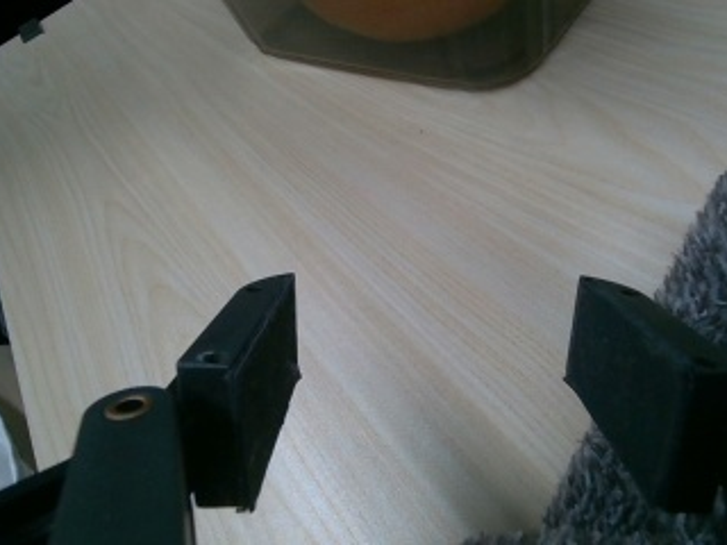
Which object has the greater depth, the spot at (130, 94) or the spot at (646, 389)?
the spot at (130, 94)
Figure out whether the spot at (414, 37) or the spot at (273, 475) is nearer the camera.
the spot at (273, 475)
For this image, determine the depth of the spot at (94, 200).
approx. 0.283 m
